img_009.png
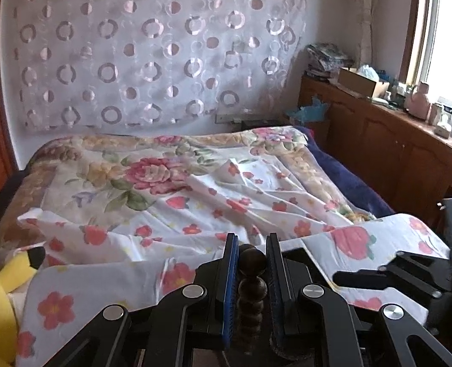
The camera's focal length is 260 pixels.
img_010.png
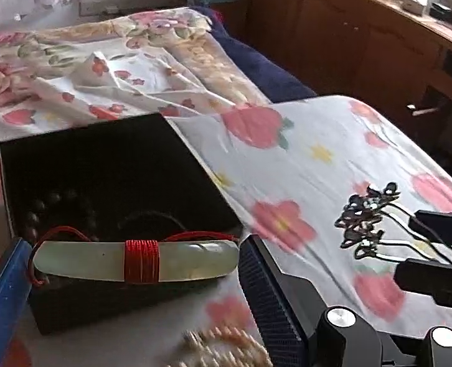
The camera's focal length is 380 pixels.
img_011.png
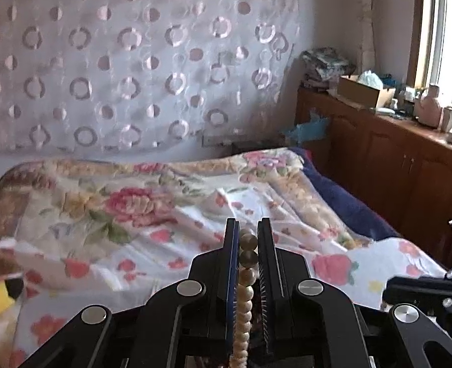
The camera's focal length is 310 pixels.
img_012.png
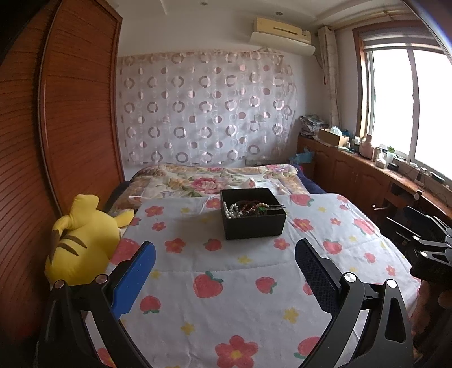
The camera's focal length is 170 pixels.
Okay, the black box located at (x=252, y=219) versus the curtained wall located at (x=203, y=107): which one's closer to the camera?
That would be the black box.
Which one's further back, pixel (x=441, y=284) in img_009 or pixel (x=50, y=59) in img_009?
I think pixel (x=50, y=59) in img_009.
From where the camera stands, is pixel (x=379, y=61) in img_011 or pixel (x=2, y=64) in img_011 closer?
pixel (x=2, y=64) in img_011
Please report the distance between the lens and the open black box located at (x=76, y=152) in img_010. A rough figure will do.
I'd estimate 0.3 m.
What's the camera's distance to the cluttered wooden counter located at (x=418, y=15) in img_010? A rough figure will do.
Approximately 1.3 m.
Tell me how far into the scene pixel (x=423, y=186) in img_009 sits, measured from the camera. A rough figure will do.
I'd say 1.1 m.
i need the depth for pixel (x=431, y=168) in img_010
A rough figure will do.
0.4 m, roughly.
